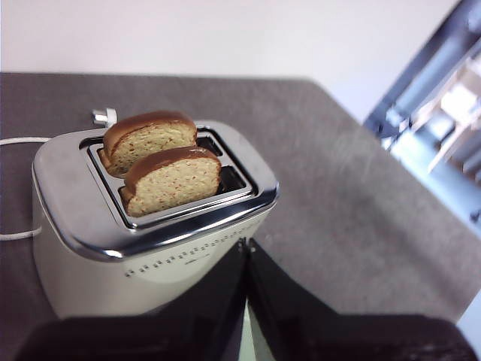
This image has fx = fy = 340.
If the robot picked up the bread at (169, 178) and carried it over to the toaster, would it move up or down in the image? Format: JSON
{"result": "down"}
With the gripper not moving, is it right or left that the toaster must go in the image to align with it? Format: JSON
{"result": "right"}
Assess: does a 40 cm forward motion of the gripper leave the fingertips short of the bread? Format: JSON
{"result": false}
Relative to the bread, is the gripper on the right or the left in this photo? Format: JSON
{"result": "right"}
